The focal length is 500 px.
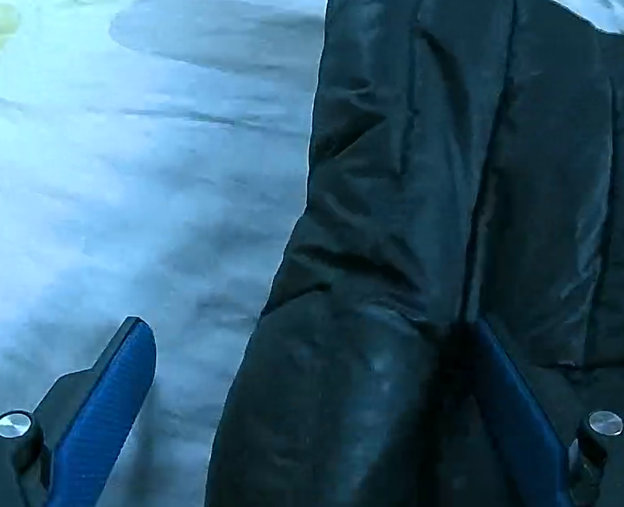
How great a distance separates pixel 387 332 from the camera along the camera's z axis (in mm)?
109

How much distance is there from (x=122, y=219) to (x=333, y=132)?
2.97 inches

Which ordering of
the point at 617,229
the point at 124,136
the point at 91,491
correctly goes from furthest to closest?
the point at 124,136 > the point at 617,229 > the point at 91,491

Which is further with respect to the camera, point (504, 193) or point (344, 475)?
point (504, 193)

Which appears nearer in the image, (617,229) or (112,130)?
(617,229)

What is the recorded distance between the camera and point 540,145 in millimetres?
152

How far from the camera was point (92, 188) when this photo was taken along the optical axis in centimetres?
16.0

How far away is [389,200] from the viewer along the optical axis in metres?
0.123

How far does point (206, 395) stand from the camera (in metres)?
0.127

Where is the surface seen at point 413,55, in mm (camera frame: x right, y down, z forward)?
(33, -63, 148)

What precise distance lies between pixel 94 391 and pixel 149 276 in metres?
0.062

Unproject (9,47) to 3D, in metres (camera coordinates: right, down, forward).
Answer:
(-0.154, -0.100, 0.201)

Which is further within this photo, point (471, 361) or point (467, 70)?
point (467, 70)

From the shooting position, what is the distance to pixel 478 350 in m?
0.109

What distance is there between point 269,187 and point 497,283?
0.081 meters

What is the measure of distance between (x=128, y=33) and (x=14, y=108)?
2.74 inches

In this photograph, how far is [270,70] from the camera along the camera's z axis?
20.8 cm

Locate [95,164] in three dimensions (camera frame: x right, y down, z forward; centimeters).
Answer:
(-7.9, -3.1, 16.6)

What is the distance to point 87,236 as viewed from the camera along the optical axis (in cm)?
15.0

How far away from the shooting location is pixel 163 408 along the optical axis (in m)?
0.123

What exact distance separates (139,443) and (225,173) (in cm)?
9.5

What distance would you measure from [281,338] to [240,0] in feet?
0.683

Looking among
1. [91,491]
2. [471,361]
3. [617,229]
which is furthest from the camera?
[617,229]
